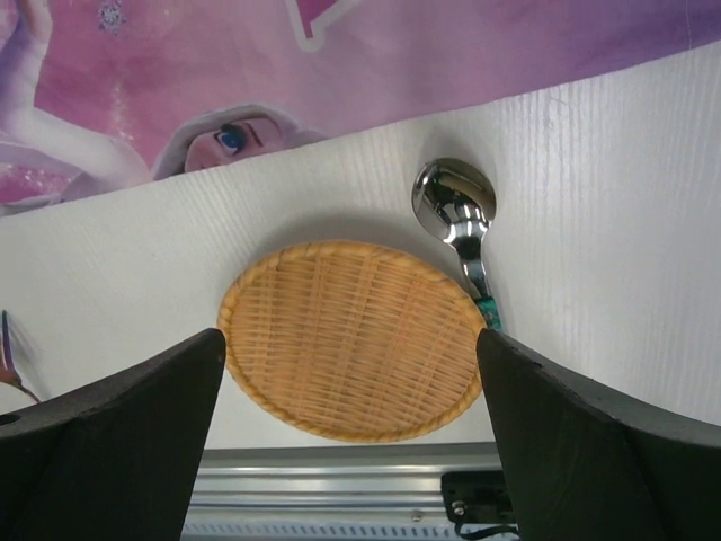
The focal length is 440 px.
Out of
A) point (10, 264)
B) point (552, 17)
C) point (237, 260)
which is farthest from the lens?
point (10, 264)

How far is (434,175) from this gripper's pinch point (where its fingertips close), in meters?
0.10

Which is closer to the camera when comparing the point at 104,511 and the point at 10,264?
the point at 104,511

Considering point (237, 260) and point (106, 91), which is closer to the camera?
point (106, 91)

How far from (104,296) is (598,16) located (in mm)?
332

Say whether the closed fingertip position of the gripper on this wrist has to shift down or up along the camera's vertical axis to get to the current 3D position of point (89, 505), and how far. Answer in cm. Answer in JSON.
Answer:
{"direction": "down", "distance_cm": 1.9}

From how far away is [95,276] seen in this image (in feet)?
0.98

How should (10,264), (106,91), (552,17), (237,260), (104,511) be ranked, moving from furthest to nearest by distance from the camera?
1. (10,264)
2. (237,260)
3. (106,91)
4. (552,17)
5. (104,511)

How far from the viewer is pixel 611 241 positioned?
240 mm

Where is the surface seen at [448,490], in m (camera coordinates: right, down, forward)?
(0.079, 0.193, 0.392)

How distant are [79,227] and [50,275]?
57 millimetres

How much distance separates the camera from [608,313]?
26.8 cm

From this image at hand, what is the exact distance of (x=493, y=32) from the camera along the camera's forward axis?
7.38 inches

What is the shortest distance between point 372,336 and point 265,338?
0.07m

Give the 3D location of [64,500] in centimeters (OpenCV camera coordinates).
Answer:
(-4.6, 3.5, 6.7)

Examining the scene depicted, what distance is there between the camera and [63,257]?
292mm

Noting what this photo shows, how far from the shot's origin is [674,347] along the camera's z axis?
0.28 metres

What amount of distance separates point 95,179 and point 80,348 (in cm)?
16.3

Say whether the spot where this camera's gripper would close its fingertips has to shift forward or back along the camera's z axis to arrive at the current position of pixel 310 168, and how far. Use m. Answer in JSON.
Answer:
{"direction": "forward", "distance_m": 0.085}

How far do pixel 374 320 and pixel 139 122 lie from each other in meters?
0.17

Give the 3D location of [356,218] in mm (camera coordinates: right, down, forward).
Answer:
(-2, -31, 248)

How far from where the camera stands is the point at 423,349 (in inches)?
11.38

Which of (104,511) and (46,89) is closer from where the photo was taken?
(104,511)

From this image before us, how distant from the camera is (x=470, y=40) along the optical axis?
0.19 metres

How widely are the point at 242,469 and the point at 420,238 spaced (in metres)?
0.31

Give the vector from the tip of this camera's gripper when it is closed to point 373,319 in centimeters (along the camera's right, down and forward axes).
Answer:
(1.2, 0.9, 13.2)

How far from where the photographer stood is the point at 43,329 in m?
0.34
